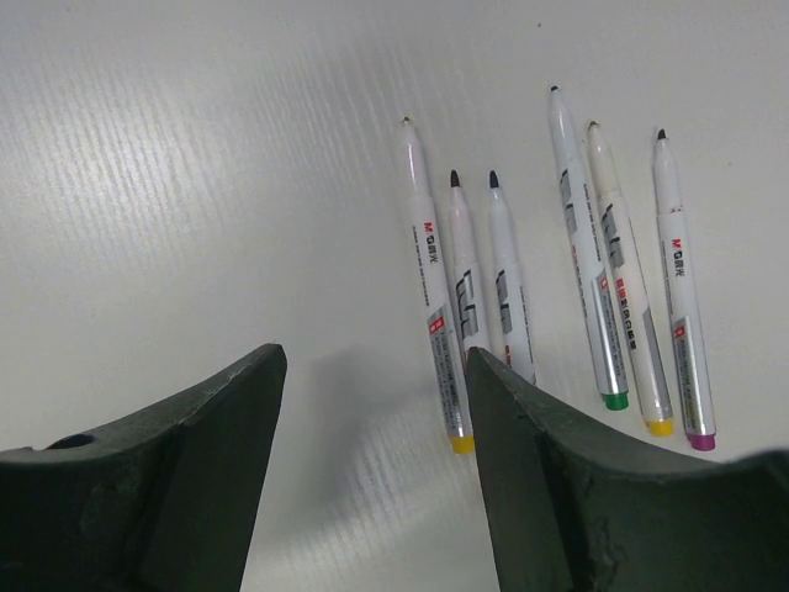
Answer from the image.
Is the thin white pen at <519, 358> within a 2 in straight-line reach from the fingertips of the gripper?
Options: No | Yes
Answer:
No
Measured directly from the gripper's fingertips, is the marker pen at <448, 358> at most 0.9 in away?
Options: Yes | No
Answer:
No
